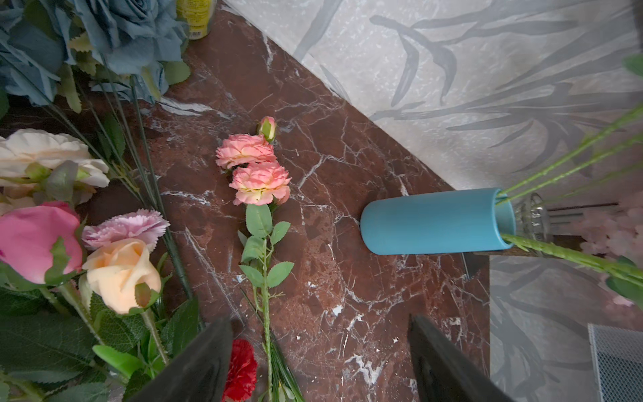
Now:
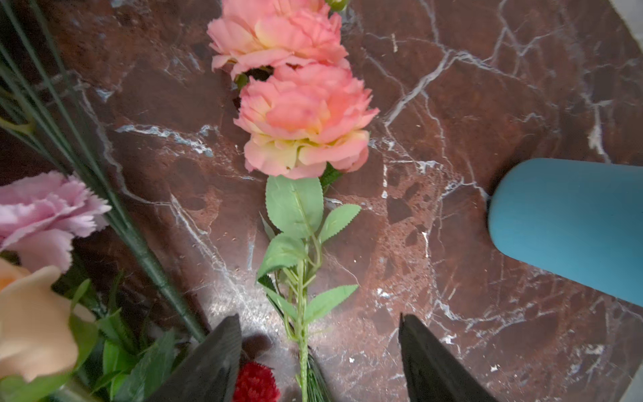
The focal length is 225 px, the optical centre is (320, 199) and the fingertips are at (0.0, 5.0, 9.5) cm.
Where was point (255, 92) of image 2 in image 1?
[241, 171]
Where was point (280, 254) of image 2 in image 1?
[251, 248]
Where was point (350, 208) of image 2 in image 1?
[285, 223]
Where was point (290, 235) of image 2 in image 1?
[256, 237]
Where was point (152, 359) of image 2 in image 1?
[180, 315]
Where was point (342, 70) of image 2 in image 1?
[275, 163]
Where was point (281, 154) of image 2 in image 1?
[254, 194]
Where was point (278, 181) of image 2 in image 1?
[251, 207]
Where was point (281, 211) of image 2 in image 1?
[252, 223]
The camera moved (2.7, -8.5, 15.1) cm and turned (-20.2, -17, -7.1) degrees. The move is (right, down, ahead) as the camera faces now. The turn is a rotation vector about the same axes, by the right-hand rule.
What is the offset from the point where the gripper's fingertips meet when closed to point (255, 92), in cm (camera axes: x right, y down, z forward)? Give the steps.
Match in image 1: (241, 171)
Lens distortion: small
Corrected for the turn = (241, 171) rotated by (20.2, 17, 7.1) degrees = (316, 81)
Disparity in x = 316 - 255 = 61 px
Pixels from centre = 316 - 320 = -4 px
Depth = (focal length * move right - pixels from centre * move ahead) / disparity = (225 * 2.7 - (-4) * 15.1) / 61 = (607.5 - (-60.4)) / 61 = 667.9 / 61 = 10.9 cm
Right of the camera ~ -3.2 cm
Down from the camera ~ -4.9 cm
From the fingertips = (right, down, depth) - fingertips = (-3.2, -4.9, 10.9) - (0.0, 5.0, 9.5) = (-3.2, -9.9, 1.4) cm
If I closed now, would that point be between the fingertips? no
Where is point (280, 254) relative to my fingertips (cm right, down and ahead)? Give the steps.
Match in image 1: (251, 248)
Lens distortion: small
Corrected for the turn = (251, 248) rotated by (20.2, 17, 7.1) degrees = (320, 163)
Disparity in y = 163 - 254 = -91 px
Pixels from centre = 163 - 199 = -36 px
Depth = (focal length * move down - pixels from centre * move ahead) / disparity = (225 * (-8.5) - (-36) * 15.1) / (-91) = (-1912.5 - (-543.6)) / (-91) = -1368.9 / (-91) = 15.0 cm
Right of the camera ~ -2.7 cm
Down from the camera ~ 3.4 cm
From the fingertips = (right, down, depth) - fingertips = (-2.7, 3.4, 15.0) - (0.0, 5.0, 9.5) = (-2.7, -1.6, 5.5) cm
If I closed now, would that point be between the fingertips? no
